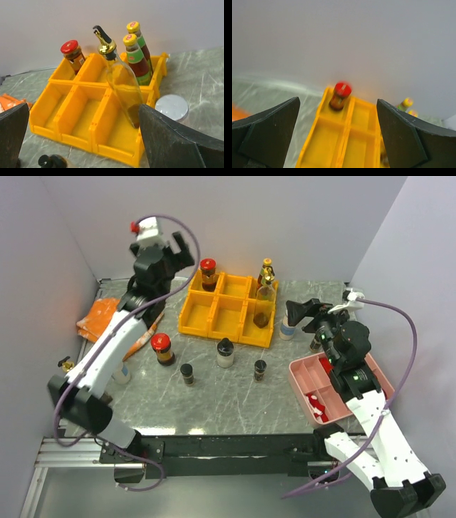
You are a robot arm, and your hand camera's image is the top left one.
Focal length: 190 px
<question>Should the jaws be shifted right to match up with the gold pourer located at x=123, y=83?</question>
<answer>yep</answer>
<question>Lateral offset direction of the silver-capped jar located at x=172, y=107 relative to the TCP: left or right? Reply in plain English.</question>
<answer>Looks like right.</answer>
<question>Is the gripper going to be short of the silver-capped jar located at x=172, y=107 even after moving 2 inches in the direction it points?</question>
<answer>yep</answer>
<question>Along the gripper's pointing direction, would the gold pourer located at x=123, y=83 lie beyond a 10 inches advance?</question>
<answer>nope</answer>
